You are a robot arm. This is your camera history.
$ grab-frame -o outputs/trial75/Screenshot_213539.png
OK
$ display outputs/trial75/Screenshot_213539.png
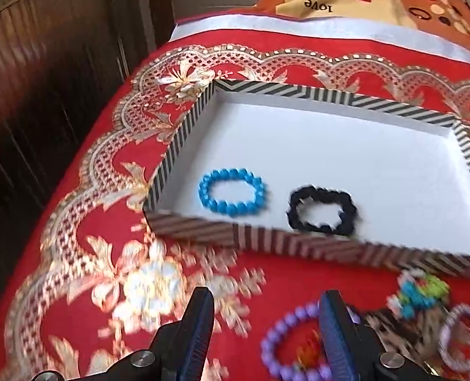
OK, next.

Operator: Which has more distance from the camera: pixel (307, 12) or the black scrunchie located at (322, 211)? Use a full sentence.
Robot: Looking at the black scrunchie located at (322, 211) and pixel (307, 12), the one further back is pixel (307, 12).
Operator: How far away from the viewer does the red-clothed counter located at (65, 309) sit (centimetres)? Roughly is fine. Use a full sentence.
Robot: The red-clothed counter located at (65, 309) lies at roughly 25 cm from the camera.
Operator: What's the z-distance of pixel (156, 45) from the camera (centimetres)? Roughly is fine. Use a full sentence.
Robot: The camera's distance to pixel (156, 45) comes out to 81 cm.
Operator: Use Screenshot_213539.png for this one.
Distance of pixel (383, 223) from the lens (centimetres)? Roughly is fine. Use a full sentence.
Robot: Looking through the camera, pixel (383, 223) is about 29 cm away.
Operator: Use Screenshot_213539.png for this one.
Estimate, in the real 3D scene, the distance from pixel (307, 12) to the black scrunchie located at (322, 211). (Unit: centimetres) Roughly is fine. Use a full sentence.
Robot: Between pixel (307, 12) and the black scrunchie located at (322, 211), the distance is 41 cm.
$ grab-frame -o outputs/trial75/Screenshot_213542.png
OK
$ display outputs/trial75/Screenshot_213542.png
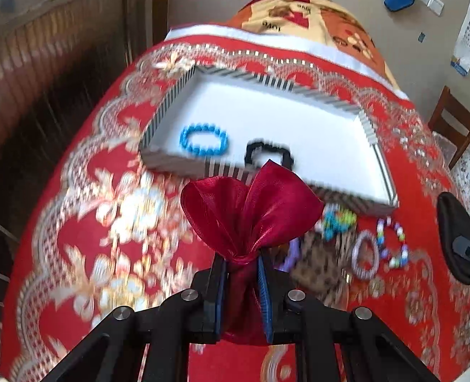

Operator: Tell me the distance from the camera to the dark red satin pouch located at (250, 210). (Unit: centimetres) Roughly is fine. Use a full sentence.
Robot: The photo places the dark red satin pouch located at (250, 210) at a depth of 12 cm.
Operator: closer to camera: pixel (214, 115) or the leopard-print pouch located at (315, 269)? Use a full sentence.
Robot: Comparing pixel (214, 115) and the leopard-print pouch located at (315, 269), the smaller distance from the camera belongs to the leopard-print pouch located at (315, 269).
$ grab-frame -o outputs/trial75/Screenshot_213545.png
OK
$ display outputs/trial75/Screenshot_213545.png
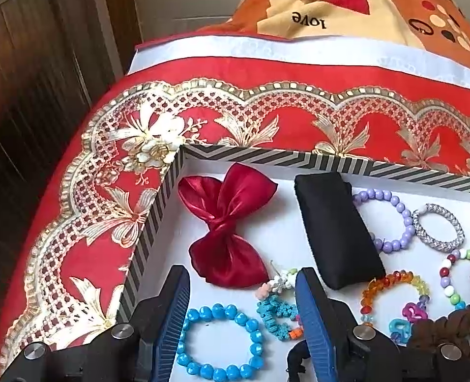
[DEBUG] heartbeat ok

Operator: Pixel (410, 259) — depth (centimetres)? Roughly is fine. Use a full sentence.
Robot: The depth of pixel (410, 259) is 23 cm.
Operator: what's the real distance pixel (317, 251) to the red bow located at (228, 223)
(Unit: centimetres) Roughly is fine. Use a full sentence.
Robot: Taking depth into account, pixel (317, 251) and the red bow located at (228, 223) are 7 cm apart.
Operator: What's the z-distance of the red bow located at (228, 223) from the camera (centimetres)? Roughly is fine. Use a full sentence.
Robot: The camera sees the red bow located at (228, 223) at a depth of 24 cm.
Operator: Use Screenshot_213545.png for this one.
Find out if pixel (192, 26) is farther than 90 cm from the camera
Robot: nope
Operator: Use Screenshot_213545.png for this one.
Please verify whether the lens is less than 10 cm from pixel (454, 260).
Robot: nope
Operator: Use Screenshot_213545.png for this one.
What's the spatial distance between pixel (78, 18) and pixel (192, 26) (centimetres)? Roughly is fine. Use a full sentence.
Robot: Pixel (192, 26) lies at a distance from pixel (78, 18) of about 29 cm.
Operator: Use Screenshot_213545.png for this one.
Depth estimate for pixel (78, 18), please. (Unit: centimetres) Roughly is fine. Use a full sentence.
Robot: Along the camera's viewing axis, pixel (78, 18) is 47 cm out.
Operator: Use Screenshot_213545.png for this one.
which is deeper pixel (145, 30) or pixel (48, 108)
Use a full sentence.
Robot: From the camera's viewpoint, the farther of pixel (145, 30) and pixel (48, 108) is pixel (145, 30).
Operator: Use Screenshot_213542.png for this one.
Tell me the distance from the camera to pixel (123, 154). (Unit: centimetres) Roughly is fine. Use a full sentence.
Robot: In camera coordinates, pixel (123, 154) has a depth of 26 cm.
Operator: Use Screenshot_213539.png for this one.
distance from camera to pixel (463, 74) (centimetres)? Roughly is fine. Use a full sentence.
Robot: Along the camera's viewing axis, pixel (463, 74) is 45 cm out.
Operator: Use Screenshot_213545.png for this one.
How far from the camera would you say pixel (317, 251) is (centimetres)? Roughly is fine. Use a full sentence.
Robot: The distance from the camera to pixel (317, 251) is 23 cm.
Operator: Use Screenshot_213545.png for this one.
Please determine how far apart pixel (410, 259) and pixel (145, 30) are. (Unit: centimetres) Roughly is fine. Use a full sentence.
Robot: The Euclidean distance from pixel (410, 259) to pixel (145, 30) measures 75 cm.
